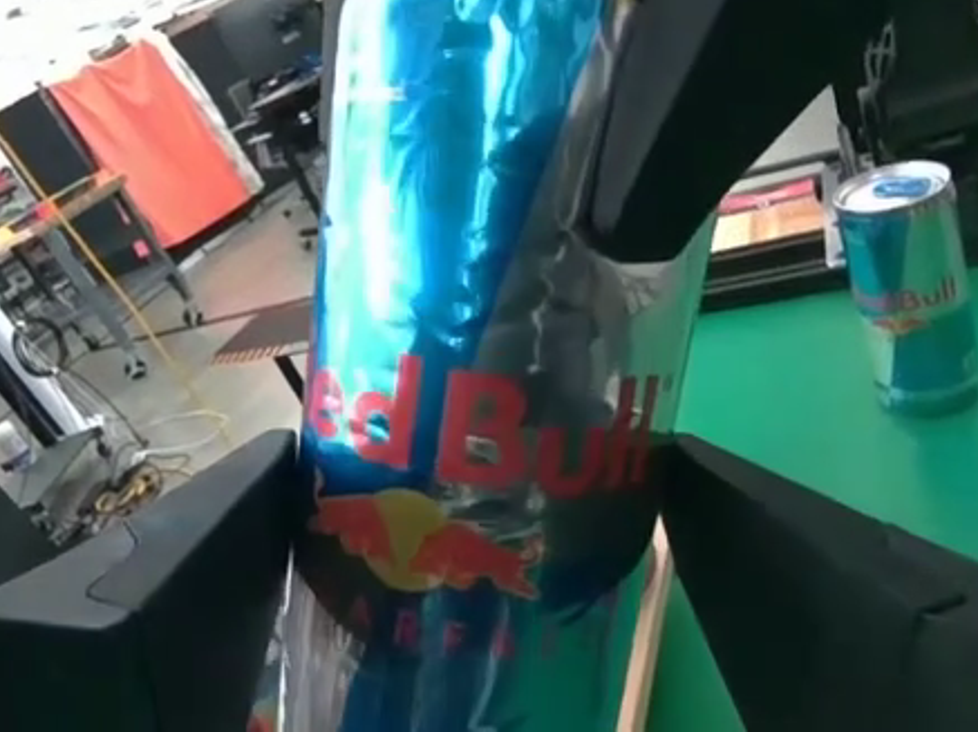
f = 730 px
Input: How long is the blue-and-silver Red Bull can seen at x=896, y=213 in reality?
Output: 14.1 centimeters
